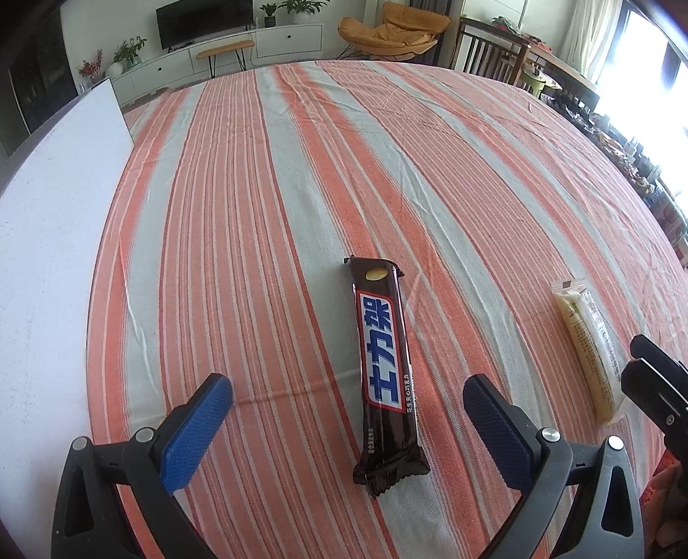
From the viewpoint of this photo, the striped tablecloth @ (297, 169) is 189 mm away.
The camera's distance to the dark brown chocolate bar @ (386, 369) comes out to 99 mm.
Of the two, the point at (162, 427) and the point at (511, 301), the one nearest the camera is the point at (162, 427).
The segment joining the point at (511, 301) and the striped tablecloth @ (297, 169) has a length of 170 mm.
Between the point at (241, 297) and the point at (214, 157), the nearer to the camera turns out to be the point at (241, 297).
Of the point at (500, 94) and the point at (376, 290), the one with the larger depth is the point at (500, 94).
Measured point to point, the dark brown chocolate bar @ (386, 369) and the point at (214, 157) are 211 mm apart.
